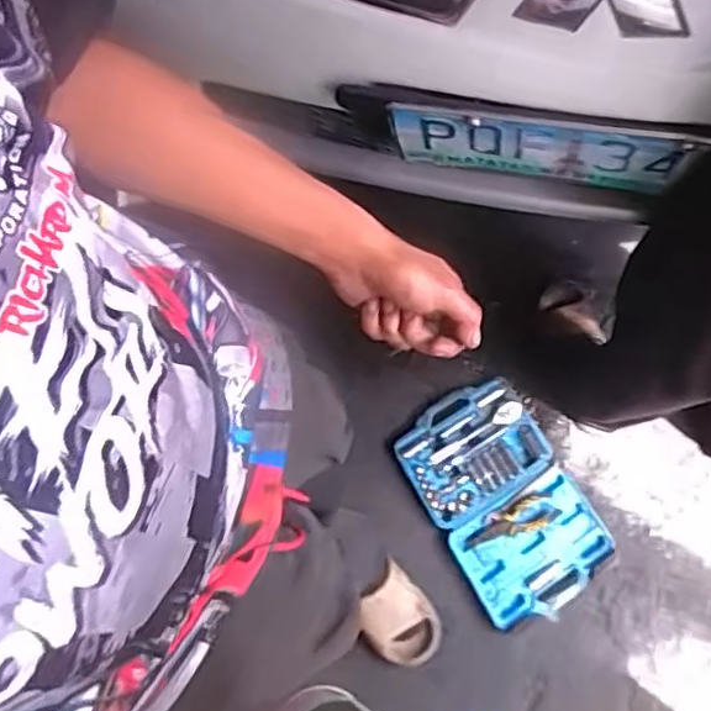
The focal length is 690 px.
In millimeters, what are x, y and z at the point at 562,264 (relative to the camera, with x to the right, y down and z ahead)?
(434, -192, 1377)

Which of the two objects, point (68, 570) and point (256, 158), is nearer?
point (68, 570)

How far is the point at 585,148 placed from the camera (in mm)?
658

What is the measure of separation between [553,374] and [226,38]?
82.0 cm

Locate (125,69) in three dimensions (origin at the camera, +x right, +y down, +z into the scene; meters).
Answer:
(-0.136, -0.173, 0.411)

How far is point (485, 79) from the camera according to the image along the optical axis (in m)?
0.622

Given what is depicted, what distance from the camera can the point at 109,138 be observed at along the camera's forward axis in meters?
0.415

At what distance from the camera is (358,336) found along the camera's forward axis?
4.526 feet

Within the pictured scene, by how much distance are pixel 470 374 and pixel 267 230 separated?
0.886 metres

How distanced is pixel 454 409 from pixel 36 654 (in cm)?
104.1

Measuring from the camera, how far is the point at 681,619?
46.76 inches

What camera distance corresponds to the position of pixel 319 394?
2.403ft

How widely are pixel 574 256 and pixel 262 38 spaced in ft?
2.989

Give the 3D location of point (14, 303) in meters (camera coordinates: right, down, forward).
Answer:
(-0.104, -0.019, 0.231)

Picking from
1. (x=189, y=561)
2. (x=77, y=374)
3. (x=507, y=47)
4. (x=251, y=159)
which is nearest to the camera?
(x=77, y=374)

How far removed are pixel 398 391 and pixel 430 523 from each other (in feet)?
0.796

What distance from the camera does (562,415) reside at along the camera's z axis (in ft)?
4.247

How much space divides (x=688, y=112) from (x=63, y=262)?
570 millimetres

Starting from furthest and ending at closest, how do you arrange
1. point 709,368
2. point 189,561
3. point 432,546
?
point 432,546, point 709,368, point 189,561

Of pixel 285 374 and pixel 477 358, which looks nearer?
pixel 285 374

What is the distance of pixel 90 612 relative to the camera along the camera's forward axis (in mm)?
336

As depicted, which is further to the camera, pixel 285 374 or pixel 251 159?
pixel 285 374

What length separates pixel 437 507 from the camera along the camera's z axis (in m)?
1.274
